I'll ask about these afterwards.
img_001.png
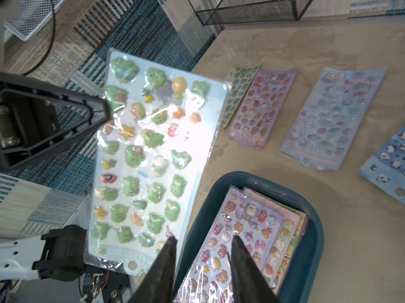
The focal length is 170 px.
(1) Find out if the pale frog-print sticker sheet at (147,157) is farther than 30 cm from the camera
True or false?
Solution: false
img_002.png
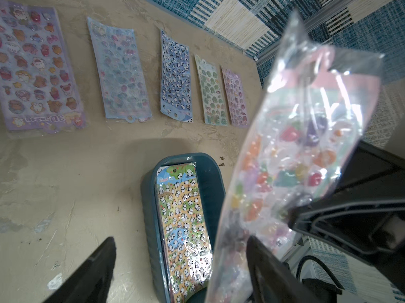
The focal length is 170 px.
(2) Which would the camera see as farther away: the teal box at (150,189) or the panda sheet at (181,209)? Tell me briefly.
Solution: I'd go with the panda sheet.
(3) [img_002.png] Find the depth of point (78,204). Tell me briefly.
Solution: 23.3 cm, roughly.
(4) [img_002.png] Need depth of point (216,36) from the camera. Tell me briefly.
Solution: Roughly 61.5 cm from the viewpoint.
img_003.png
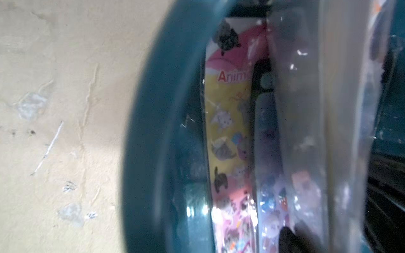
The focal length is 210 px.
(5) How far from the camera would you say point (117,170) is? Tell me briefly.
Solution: The camera is 15.0 cm from point (117,170).
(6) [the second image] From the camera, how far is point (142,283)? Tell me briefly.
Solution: Depth: 27.2 cm.
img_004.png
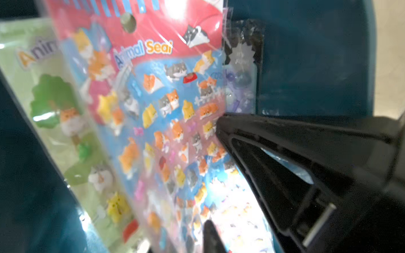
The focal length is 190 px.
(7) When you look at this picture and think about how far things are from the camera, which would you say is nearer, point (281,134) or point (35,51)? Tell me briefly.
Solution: Point (35,51), I think.
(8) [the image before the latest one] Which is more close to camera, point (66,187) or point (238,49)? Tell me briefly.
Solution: Point (238,49) sits closer.
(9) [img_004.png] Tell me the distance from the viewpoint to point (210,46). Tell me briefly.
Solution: Looks like 12.1 cm.
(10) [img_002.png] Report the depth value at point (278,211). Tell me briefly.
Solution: Somewhere near 11.4 cm.
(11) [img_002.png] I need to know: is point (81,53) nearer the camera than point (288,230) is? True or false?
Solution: false
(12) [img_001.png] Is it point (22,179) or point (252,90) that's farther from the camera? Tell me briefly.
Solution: Point (22,179) lies farther out.
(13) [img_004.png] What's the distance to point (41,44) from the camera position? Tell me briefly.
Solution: Somewhere near 6.9 cm.
